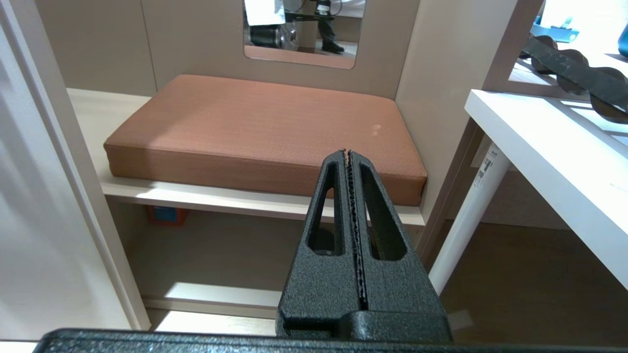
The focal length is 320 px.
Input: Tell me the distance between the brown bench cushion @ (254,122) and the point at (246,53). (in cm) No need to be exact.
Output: 31 cm
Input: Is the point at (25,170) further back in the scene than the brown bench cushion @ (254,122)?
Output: no
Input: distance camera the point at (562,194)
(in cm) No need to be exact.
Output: 30 cm
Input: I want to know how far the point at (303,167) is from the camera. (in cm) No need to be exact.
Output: 66 cm
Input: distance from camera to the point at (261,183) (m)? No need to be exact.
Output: 0.68 m
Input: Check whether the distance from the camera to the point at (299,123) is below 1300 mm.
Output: yes
